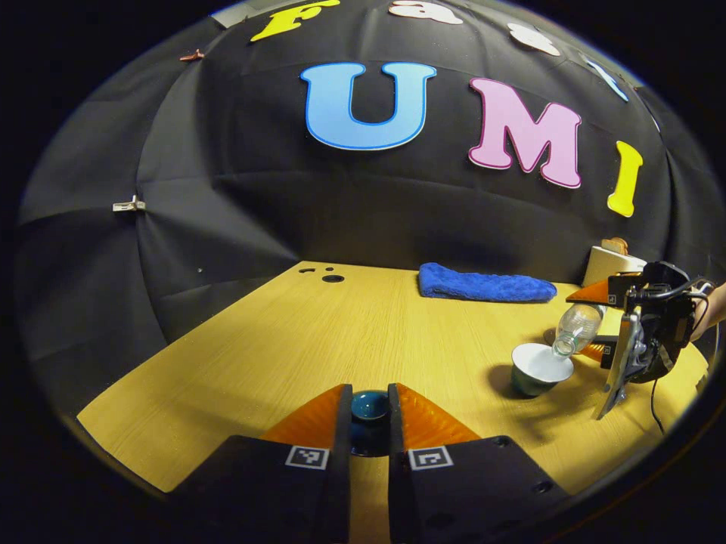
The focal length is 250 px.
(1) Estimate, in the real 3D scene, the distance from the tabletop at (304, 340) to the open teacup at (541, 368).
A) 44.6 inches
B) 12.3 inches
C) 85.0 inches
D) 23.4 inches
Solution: B
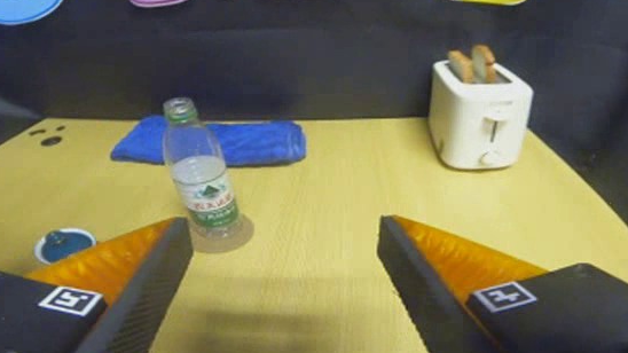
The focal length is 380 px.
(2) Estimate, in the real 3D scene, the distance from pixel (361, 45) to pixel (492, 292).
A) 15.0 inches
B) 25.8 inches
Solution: B
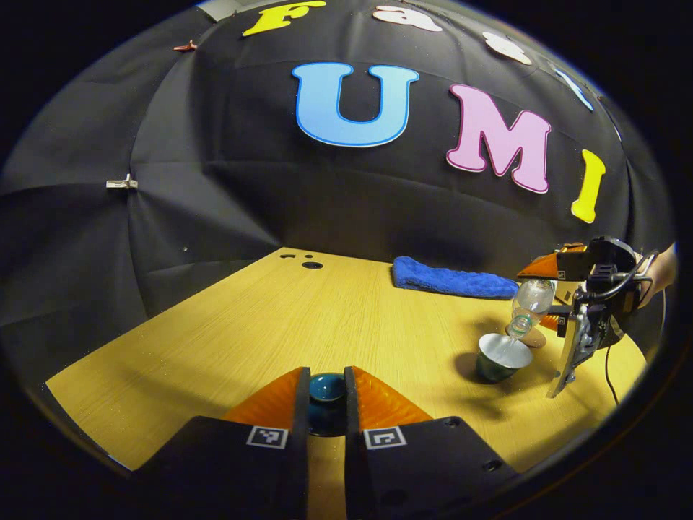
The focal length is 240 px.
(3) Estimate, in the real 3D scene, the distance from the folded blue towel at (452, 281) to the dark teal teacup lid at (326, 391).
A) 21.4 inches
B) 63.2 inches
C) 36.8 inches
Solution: A
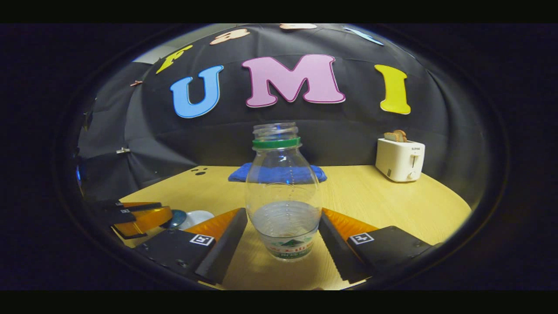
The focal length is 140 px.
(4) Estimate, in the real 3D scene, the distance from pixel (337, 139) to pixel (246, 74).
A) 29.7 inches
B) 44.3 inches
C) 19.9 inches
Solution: C
